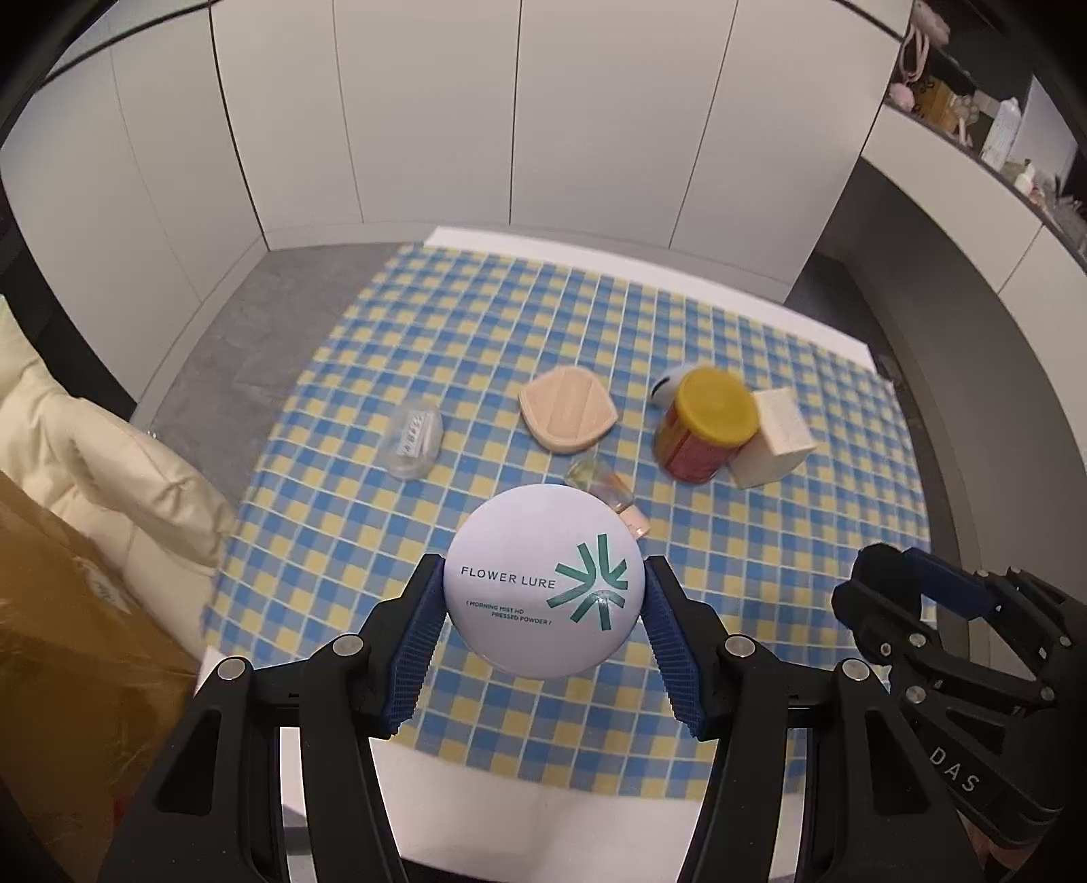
A grasp on the round white powder compact at (544, 581) requires a jaw opening of about 2 inches.
The camera is separated from the round white powder compact at (544, 581) by 4 inches.
The direct distance between the checked tablecloth at (422, 340) and the round white powder compact at (544, 581) works out to 11 inches.
